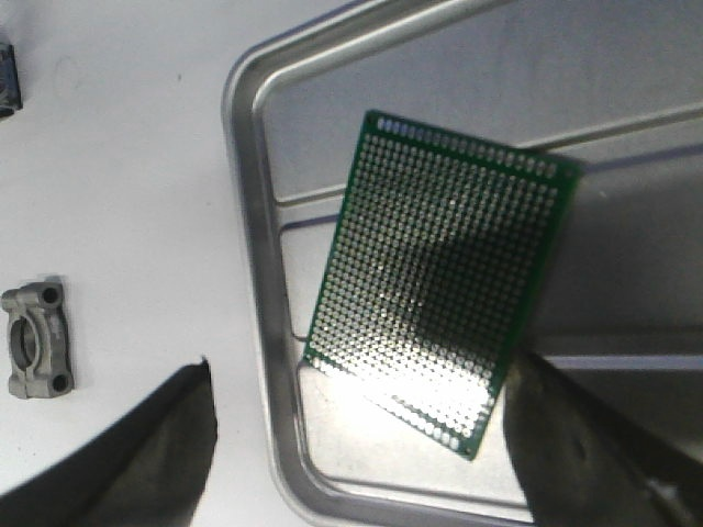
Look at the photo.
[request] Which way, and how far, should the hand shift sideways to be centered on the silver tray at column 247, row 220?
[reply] left: 3.6 cm
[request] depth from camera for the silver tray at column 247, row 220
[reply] about 17.5 cm
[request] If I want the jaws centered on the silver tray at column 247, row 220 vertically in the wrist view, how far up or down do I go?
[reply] up: 1.9 cm
